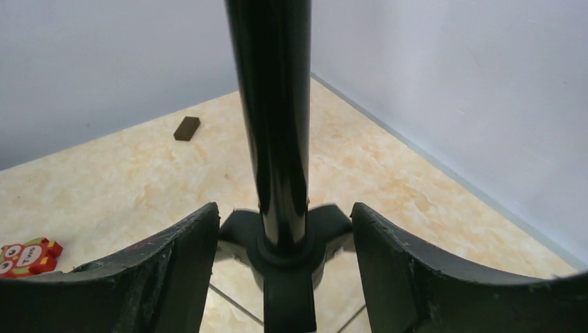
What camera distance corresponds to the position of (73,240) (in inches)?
16.84

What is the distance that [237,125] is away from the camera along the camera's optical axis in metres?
0.61

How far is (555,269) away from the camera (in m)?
0.38

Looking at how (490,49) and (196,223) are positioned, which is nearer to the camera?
(196,223)

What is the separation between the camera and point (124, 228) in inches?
17.36

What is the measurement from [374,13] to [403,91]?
152mm

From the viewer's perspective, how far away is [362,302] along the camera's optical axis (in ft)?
1.18

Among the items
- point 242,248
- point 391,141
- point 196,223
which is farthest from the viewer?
point 391,141

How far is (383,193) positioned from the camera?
47.8 centimetres

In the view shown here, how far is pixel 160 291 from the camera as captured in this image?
0.266ft

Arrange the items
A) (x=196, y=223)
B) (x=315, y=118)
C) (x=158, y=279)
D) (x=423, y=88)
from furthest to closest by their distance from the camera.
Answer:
(x=315, y=118)
(x=423, y=88)
(x=196, y=223)
(x=158, y=279)

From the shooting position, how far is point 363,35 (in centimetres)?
58.6

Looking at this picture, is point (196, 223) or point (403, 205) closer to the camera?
point (196, 223)

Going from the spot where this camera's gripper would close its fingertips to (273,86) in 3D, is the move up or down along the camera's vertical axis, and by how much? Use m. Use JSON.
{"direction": "up", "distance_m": 0.040}

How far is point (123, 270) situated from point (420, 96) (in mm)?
552

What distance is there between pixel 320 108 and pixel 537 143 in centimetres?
37.8

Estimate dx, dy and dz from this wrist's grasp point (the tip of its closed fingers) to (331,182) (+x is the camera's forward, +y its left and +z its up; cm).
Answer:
(34.8, -6.6, -0.2)

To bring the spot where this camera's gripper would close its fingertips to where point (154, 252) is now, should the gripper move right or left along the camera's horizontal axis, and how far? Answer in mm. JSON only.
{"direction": "left", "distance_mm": 36}

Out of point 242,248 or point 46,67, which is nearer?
point 242,248

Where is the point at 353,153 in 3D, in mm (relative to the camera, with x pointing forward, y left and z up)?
(545, -108, 27)

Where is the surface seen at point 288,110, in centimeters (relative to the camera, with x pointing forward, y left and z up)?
(7.9, 0.2, 1.5)

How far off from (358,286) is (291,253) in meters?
0.28

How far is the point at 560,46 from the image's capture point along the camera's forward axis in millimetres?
340

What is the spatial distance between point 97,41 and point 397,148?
589mm

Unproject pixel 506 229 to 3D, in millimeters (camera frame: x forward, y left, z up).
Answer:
(428, -306, -87)

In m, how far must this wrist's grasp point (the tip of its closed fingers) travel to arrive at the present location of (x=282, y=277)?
0.03

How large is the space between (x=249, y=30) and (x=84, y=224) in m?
0.50
